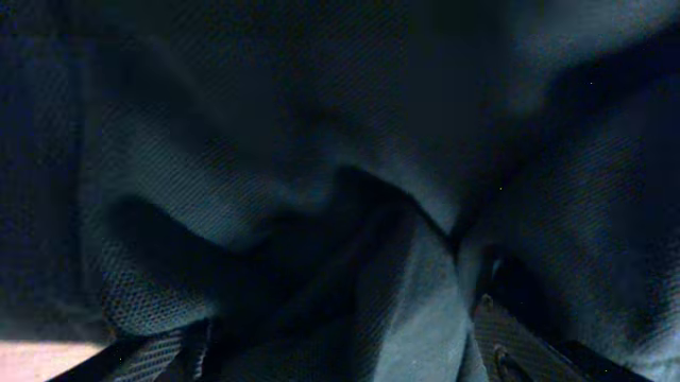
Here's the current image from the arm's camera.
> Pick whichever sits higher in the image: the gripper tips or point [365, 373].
the gripper tips
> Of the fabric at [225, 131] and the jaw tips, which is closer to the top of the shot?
the fabric at [225, 131]
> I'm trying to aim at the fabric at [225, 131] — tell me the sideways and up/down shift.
left by 2.4 cm / up by 5.1 cm
